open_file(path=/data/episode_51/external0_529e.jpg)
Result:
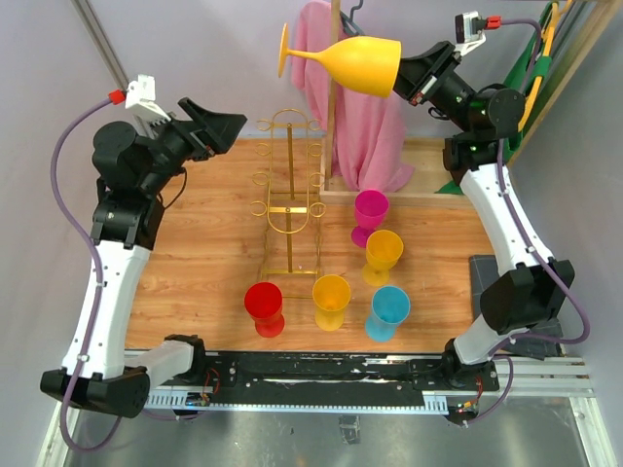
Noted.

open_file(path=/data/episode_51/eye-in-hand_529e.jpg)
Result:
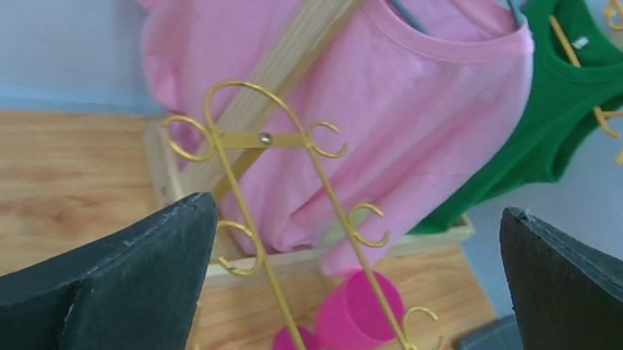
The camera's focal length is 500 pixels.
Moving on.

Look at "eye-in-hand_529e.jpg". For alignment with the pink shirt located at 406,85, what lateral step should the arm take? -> About 1.6 inches right, I think.
